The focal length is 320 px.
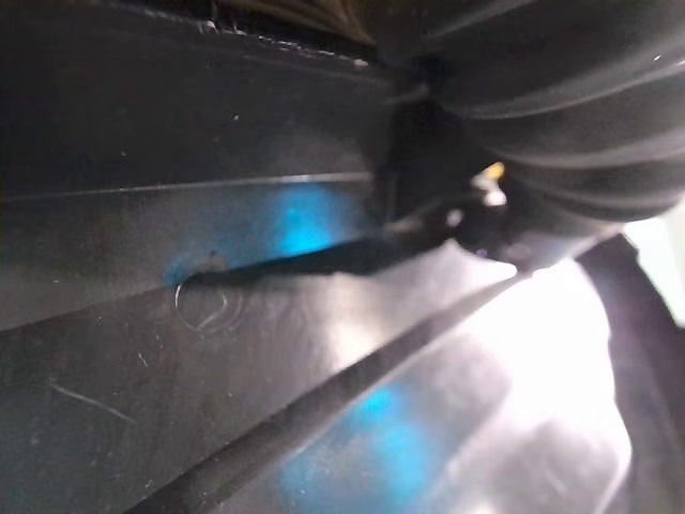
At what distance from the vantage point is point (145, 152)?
0.242 ft

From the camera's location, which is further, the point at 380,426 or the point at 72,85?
the point at 380,426

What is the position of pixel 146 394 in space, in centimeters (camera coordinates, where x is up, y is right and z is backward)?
(-2.9, -4.8, -7.5)

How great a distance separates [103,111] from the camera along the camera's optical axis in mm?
63

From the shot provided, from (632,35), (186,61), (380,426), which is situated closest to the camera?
(632,35)

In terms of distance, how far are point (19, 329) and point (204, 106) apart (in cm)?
6.7

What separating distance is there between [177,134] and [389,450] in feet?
0.345

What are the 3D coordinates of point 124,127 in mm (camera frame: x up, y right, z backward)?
(29, -47, -67)

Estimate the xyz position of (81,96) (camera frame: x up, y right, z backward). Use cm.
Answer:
(3.2, -5.0, -6.0)

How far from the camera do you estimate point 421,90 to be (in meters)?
0.096

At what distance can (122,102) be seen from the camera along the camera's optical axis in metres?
0.064

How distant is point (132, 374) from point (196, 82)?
0.216 feet

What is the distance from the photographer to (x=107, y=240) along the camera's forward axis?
72 millimetres

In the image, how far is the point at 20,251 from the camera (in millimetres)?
69

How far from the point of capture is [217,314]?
8.8 centimetres

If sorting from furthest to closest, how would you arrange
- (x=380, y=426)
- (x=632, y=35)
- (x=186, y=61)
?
(x=380, y=426), (x=186, y=61), (x=632, y=35)

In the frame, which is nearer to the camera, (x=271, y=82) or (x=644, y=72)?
(x=644, y=72)

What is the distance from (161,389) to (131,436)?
2.8cm

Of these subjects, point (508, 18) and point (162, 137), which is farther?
point (162, 137)

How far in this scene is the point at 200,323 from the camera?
0.278 feet

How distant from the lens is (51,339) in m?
0.073
